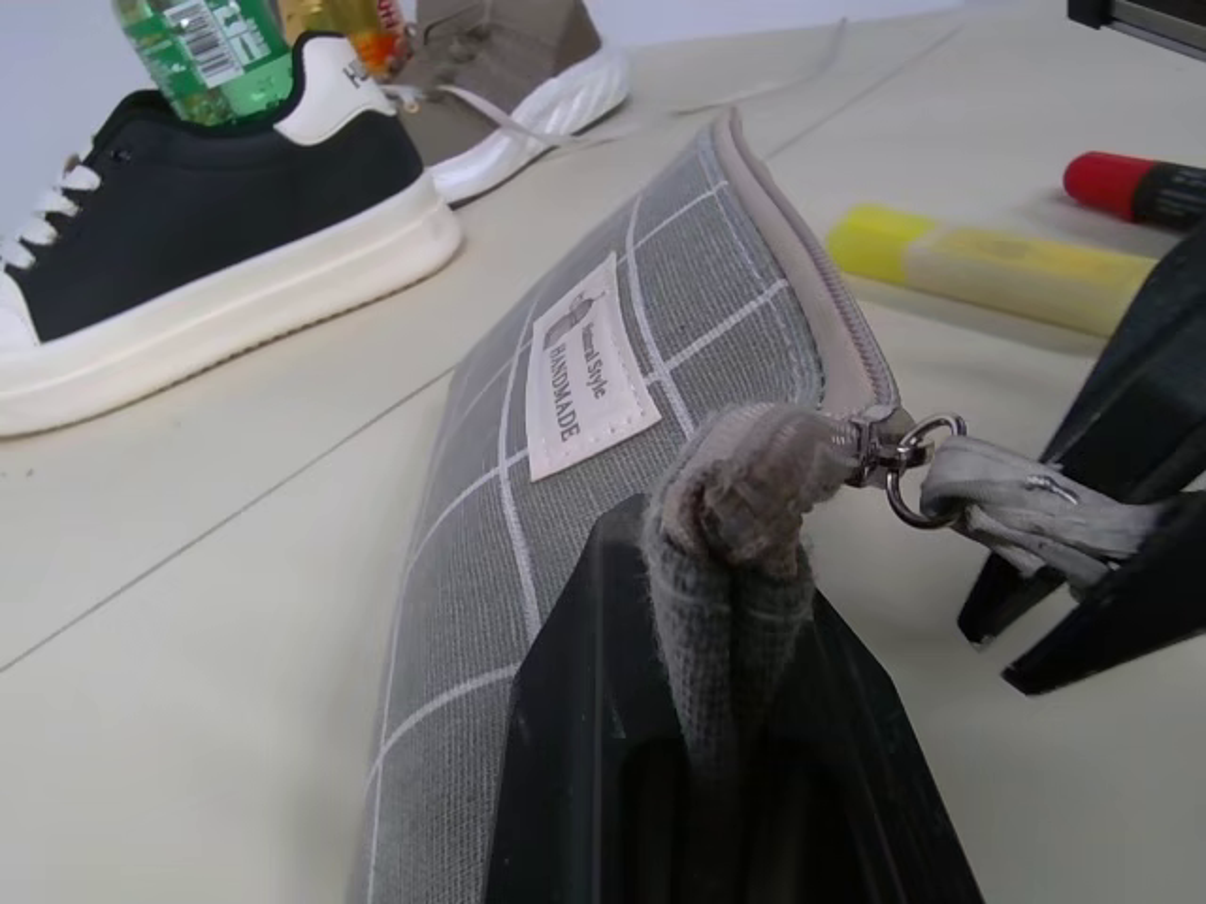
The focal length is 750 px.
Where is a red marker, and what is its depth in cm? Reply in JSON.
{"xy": [1140, 189], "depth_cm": 23.7}
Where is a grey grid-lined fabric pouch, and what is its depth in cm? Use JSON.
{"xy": [739, 311], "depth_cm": 11.7}
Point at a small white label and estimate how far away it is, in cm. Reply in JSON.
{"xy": [588, 396], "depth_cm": 12.9}
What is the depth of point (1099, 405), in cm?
7.9
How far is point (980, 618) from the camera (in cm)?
8.6
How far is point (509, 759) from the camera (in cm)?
6.1
